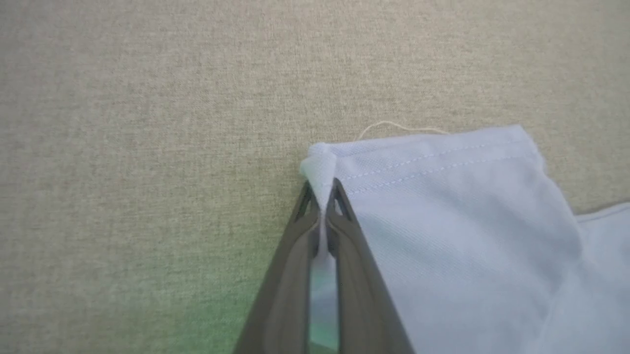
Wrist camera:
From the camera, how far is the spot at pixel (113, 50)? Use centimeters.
12.9 centimeters
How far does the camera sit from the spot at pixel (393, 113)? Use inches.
5.0 inches
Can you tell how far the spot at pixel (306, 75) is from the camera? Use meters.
0.131 meters
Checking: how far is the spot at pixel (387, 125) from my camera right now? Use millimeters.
125 millimeters
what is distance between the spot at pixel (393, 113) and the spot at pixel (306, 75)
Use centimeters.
5.1 centimeters
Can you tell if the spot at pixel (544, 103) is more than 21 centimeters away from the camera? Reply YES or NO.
NO
